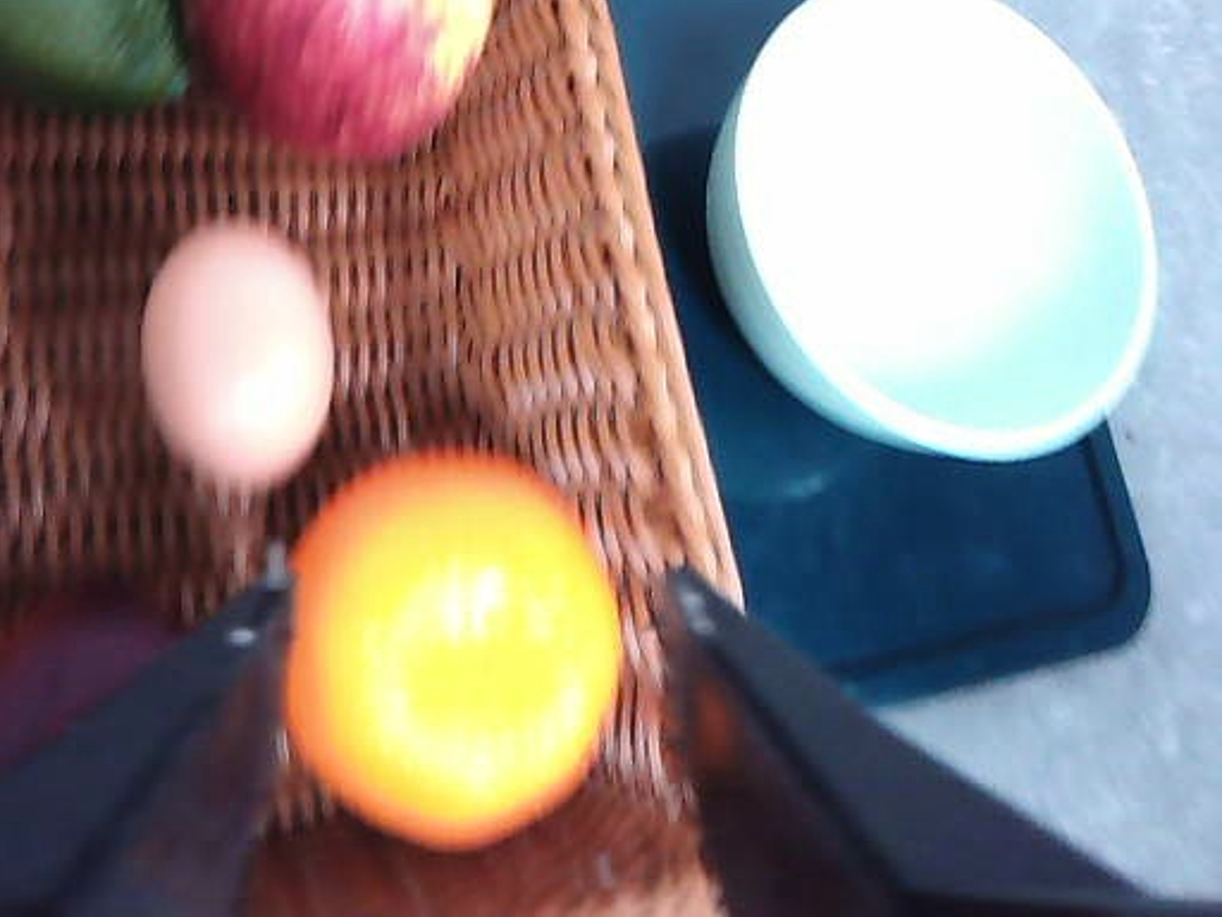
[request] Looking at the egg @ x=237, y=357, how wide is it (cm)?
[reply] Roughly 4.3 cm
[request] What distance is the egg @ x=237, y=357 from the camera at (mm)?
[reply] Roughly 240 mm
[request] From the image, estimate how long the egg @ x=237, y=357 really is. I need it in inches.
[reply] Roughly 2.4 in
